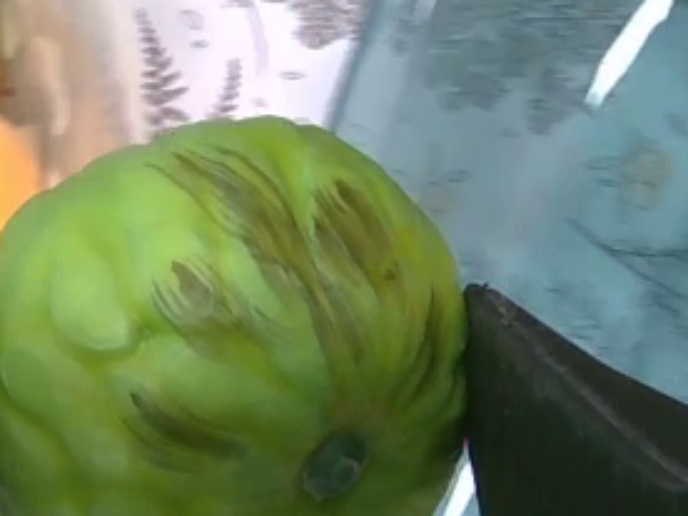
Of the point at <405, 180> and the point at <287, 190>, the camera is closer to the point at <287, 190>.
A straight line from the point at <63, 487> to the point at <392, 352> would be 42 mm long.
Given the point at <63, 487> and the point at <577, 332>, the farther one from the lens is the point at <577, 332>.
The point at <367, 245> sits 121 mm from the camera.
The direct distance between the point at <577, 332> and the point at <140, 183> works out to 196 mm.
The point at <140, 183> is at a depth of 118 mm.
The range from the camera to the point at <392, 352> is 121 mm.
